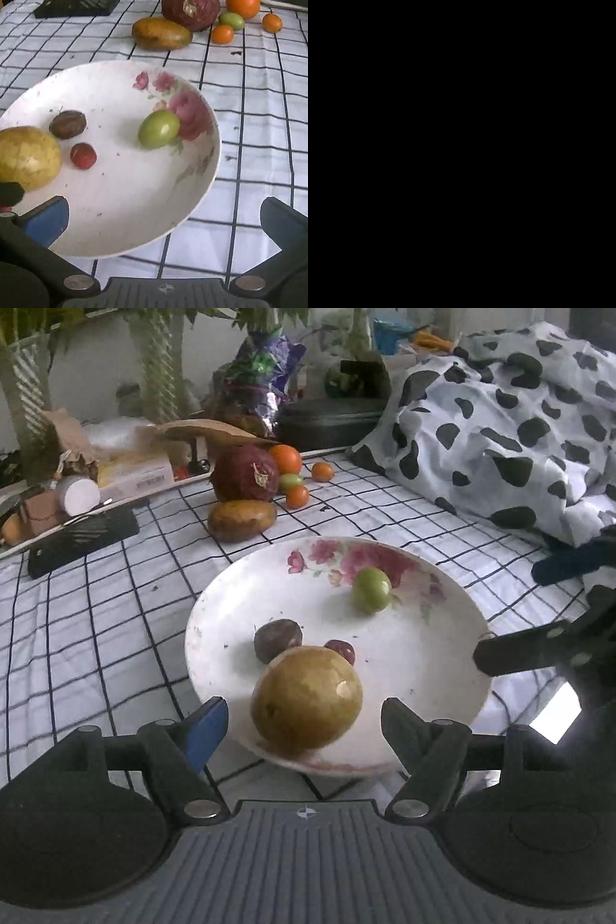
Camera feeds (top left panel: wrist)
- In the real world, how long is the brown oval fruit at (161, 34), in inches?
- approximately 3.0 in
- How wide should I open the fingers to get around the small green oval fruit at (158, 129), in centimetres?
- approximately 3.7 cm
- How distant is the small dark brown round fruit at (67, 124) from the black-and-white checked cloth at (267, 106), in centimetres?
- approximately 19.4 cm
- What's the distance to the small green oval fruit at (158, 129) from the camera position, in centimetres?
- approximately 23.7 cm
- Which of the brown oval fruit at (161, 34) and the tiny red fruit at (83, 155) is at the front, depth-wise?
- the tiny red fruit
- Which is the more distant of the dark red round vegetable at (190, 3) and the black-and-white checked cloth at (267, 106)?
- the dark red round vegetable
